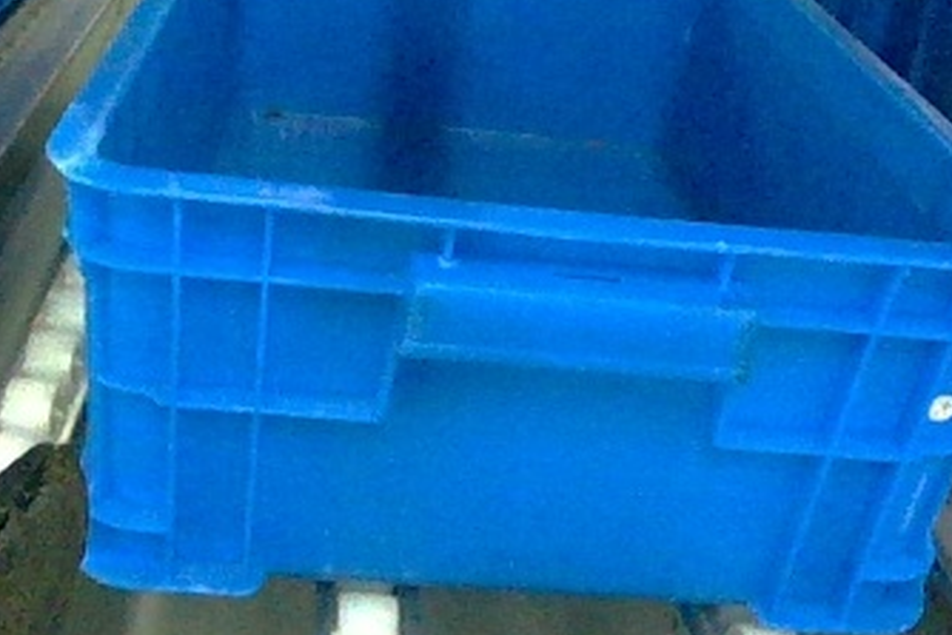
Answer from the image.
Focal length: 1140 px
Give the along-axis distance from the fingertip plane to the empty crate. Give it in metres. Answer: 0.199 m.
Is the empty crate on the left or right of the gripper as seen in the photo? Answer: Right.
